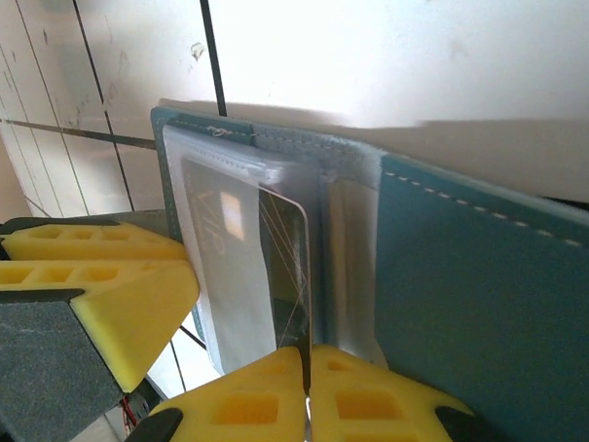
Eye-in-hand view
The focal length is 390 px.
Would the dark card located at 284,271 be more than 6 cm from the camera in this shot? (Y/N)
Y
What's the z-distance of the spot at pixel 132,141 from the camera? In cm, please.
16.9 cm
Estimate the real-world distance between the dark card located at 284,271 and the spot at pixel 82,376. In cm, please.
7.1 cm
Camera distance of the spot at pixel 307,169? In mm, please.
80 mm
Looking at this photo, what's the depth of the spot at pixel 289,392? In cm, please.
6.8 cm
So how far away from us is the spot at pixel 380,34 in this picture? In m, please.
0.067 m
